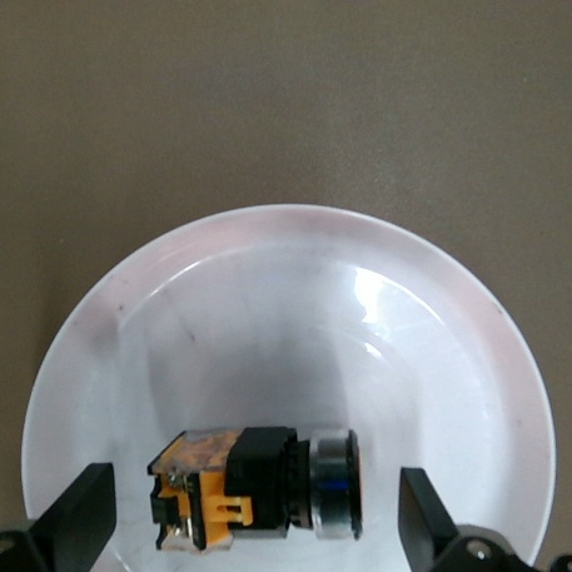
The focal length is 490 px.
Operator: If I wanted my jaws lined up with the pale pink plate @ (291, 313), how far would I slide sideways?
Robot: 1.0 centimeters to the right
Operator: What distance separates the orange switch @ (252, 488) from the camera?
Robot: 14.8 centimeters
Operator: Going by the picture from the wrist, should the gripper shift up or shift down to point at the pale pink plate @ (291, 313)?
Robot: Up
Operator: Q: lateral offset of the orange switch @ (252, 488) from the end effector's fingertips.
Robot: 0.2 centimeters to the left
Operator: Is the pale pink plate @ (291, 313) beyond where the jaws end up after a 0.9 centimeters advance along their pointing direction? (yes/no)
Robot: Yes
